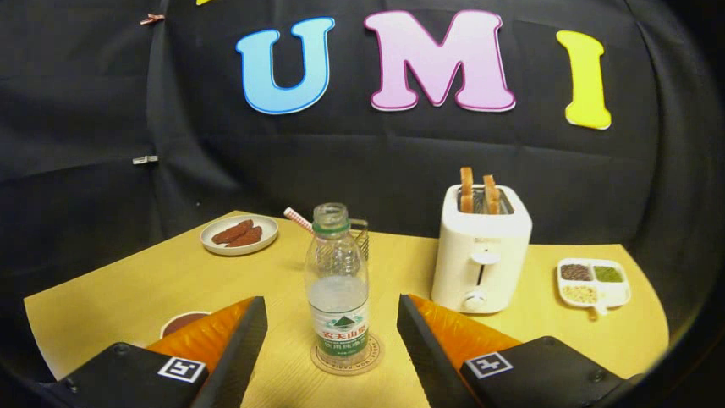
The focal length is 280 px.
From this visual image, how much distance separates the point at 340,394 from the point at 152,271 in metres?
0.51

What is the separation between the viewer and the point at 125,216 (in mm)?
796

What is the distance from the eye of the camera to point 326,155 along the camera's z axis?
691mm

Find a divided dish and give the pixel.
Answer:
(593, 283)

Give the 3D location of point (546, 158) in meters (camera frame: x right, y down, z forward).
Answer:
(0.424, -0.108, 0.523)

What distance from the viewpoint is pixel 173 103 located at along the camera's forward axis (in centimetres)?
82.8

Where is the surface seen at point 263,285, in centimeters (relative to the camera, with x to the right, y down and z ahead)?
(-16.3, 16.1, 42.9)

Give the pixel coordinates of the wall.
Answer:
(63,126)

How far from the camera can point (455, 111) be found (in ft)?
1.82

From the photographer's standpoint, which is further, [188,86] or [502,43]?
[188,86]

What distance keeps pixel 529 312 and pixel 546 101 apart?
1.619ft

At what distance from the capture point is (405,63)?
1.796ft

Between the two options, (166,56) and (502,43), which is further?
(166,56)

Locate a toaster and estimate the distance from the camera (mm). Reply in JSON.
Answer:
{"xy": [481, 257], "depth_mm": 280}

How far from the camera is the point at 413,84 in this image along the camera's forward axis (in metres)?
0.56

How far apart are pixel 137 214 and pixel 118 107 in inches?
20.17

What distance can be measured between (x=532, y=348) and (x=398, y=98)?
0.61m

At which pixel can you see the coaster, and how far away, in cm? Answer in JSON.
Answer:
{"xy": [346, 361], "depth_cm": 24.0}

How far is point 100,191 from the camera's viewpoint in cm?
68.3

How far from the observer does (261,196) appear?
2.685 ft

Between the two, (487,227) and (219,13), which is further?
(219,13)

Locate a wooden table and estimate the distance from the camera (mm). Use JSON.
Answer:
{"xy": [164, 287], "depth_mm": 412}
